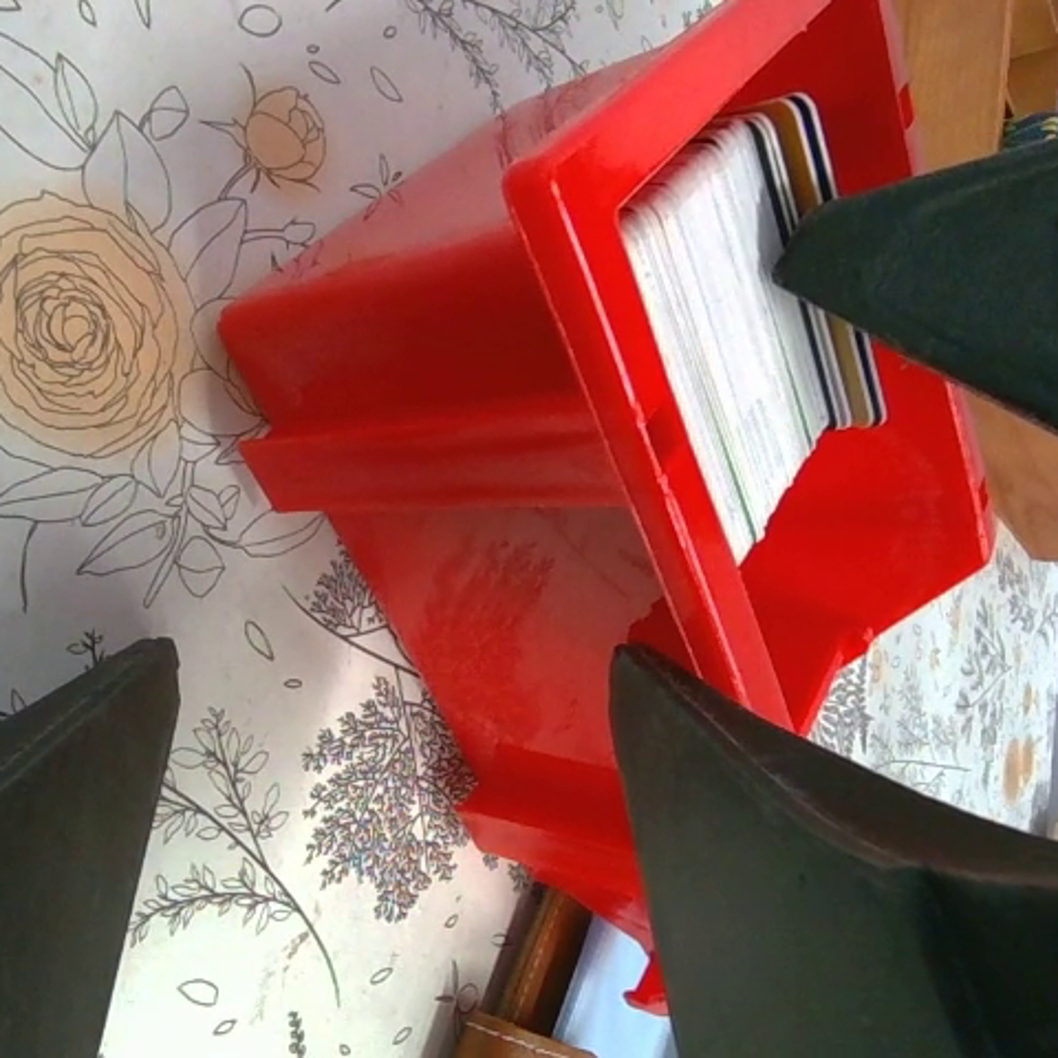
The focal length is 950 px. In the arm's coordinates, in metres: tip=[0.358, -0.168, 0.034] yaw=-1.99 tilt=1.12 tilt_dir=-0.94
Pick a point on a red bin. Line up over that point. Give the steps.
Red bin: at (439, 347)
Where the gripper would land: (279, 646)
Gap right in the image ≈ -0.012 m (measured parallel to the ground, though from here the point appears right of the landing spot)
Gap up in the image ≈ 0.044 m
Image right, in the arm's axes = (cos(yaw), sin(yaw)) = (cos(-1.99), sin(-1.99)) = (-0.407, -0.913)
Image up, in the arm's axes = (-sin(yaw), cos(yaw)) = (0.913, -0.407)
Move = gap right × image right + gap up × image up = -0.012 × (-0.407, -0.913) + 0.044 × (0.913, -0.407) = (0.045, -0.007) m
Target = tip + move = (0.358, -0.168) + (0.045, -0.007) = (0.403, -0.175) m
Distance to move = √(0.045² + (-0.007)²) = 0.046 m
Lined up before the move (within 0.02 m)? 0.046 ≥ 0.02, so no
